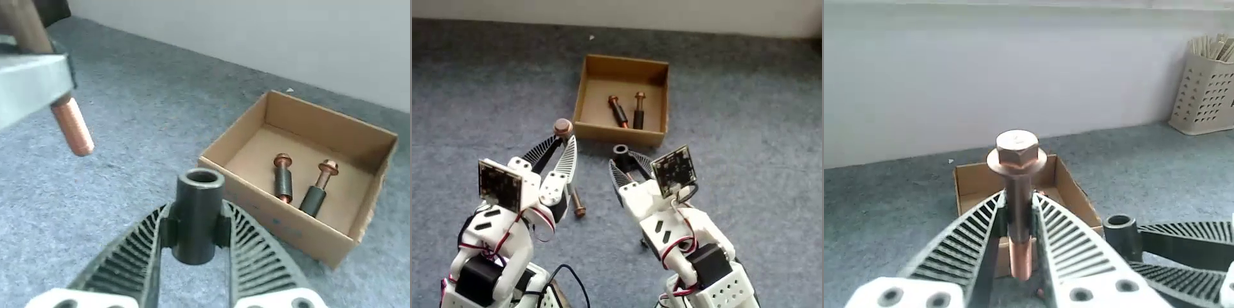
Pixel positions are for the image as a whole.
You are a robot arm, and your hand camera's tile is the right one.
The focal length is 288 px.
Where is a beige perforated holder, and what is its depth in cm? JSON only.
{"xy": [1204, 94], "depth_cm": 57.5}
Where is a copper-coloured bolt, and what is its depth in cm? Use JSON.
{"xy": [1016, 153], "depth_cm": 9.8}
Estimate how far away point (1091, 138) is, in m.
0.593
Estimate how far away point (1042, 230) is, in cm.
9.9
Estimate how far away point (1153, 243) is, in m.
0.168
